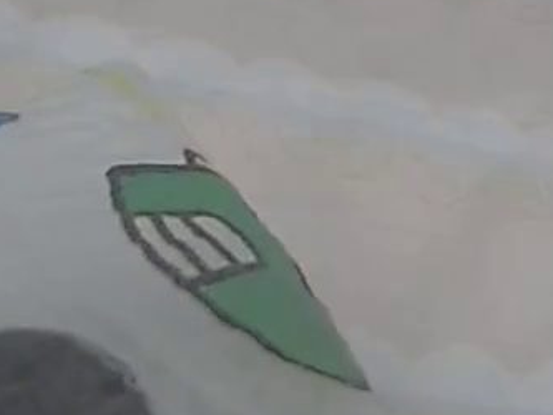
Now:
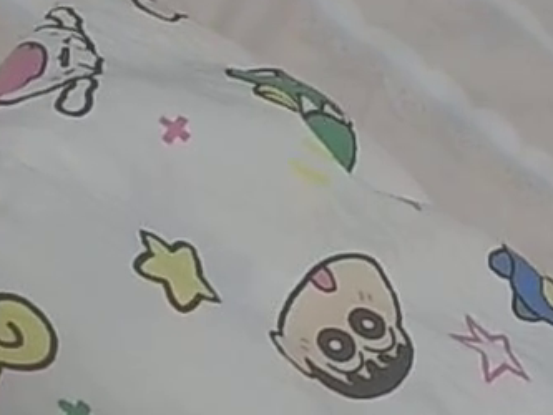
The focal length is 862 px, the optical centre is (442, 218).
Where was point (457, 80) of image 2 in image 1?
out of view
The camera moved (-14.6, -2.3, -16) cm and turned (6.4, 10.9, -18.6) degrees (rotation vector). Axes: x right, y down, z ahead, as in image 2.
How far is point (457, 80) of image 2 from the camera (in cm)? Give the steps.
Match in image 1: out of view, so can't triangulate
Depth by eye ≈ 36.0 cm
